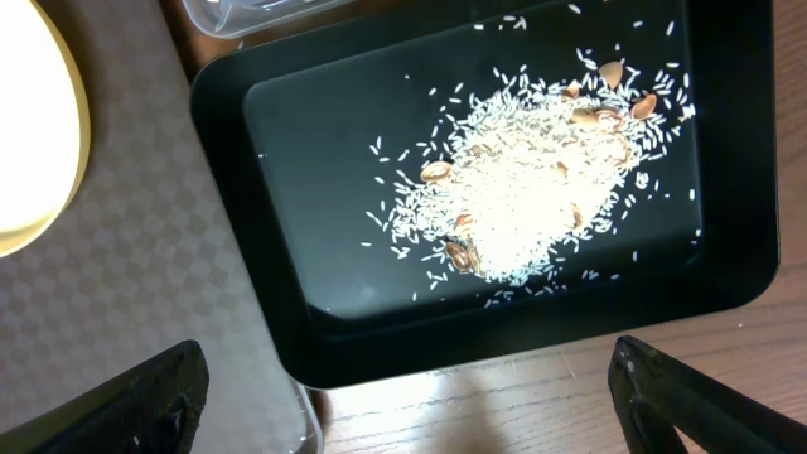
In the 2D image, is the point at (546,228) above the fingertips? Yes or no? Yes.
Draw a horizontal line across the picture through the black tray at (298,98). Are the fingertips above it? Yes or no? No.
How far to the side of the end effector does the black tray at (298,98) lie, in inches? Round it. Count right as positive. -2
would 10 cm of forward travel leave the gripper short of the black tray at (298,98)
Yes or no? Yes.
